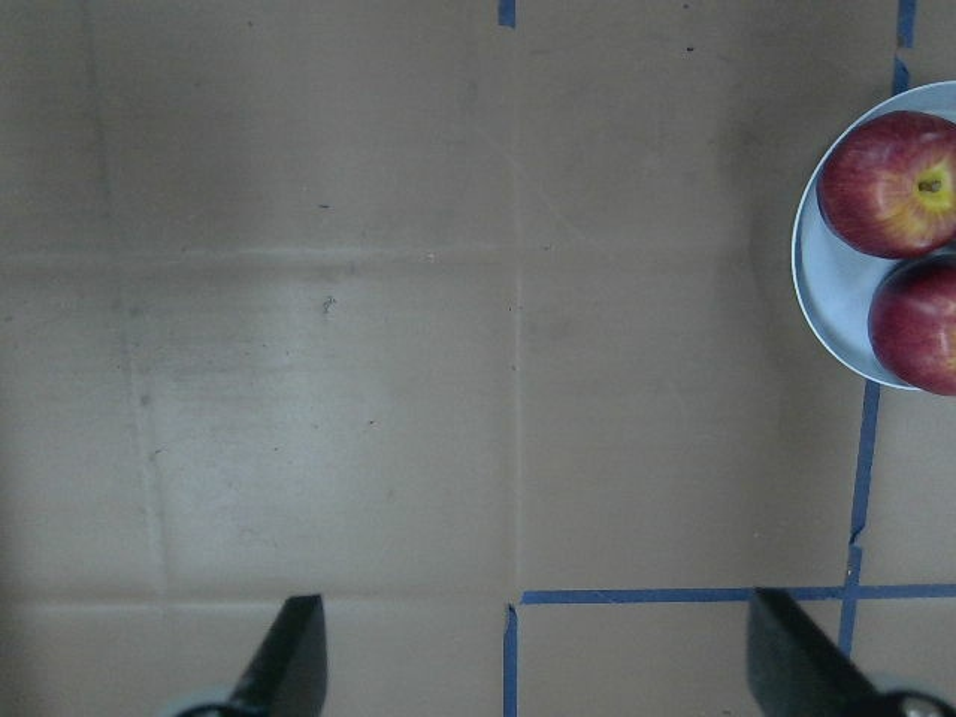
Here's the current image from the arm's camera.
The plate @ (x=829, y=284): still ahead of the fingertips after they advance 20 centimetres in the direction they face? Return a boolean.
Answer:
true
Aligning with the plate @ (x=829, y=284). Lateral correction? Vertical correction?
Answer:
right: 20.3 centimetres, up: 7.7 centimetres
